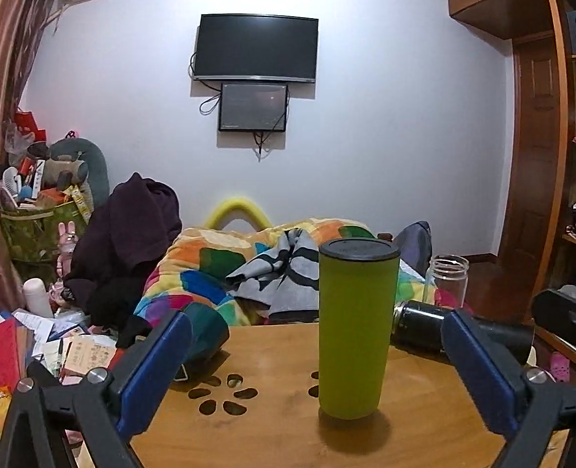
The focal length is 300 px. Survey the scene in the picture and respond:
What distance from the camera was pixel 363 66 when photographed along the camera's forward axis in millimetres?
1715

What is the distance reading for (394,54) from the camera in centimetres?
170.9

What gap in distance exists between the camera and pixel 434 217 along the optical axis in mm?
2109

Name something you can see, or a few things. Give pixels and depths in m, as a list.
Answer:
- wooden table (268,458): 0.215 m
- cup (359,330): 0.219 m

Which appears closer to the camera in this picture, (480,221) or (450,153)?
(450,153)

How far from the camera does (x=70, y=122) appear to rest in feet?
5.043

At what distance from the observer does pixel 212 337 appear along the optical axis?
339 mm

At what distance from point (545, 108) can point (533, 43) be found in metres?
0.598

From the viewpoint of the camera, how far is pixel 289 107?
1745mm

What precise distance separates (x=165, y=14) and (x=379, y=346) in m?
2.115

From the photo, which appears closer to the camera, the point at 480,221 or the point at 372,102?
the point at 372,102

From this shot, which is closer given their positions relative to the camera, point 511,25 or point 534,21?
point 534,21

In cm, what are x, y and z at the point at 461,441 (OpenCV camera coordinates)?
(16.1, 20.5, 20.5)

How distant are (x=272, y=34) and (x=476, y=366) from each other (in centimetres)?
192.5

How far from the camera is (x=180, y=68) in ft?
5.170

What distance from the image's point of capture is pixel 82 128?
156.9cm

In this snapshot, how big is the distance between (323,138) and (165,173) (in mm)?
1022

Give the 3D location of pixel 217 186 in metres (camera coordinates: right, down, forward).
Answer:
(-0.444, -0.293, 1.834)
